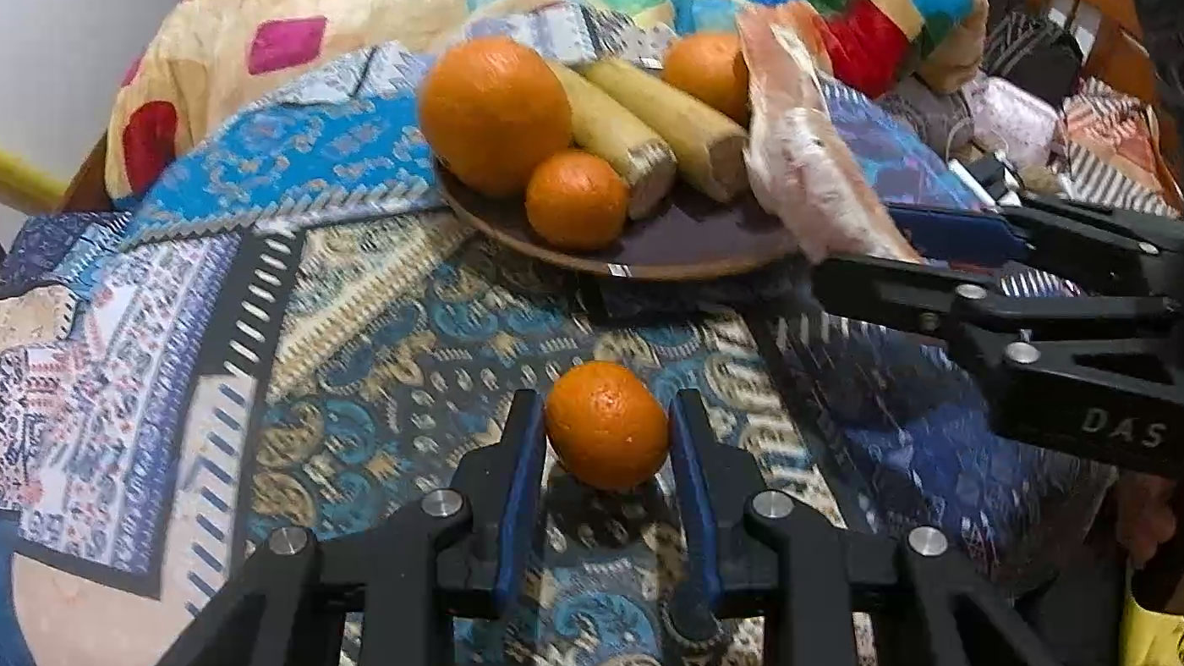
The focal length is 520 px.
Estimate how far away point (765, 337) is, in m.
0.184
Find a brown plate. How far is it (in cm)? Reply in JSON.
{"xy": [690, 238], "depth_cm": 21.1}
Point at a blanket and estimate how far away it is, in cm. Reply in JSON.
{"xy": [286, 5], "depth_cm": 47.4}
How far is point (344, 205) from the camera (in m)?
0.220
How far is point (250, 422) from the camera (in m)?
0.139
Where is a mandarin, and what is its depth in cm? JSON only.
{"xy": [492, 108], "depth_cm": 17.4}
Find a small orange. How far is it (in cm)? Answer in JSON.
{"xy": [605, 425], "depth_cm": 11.2}
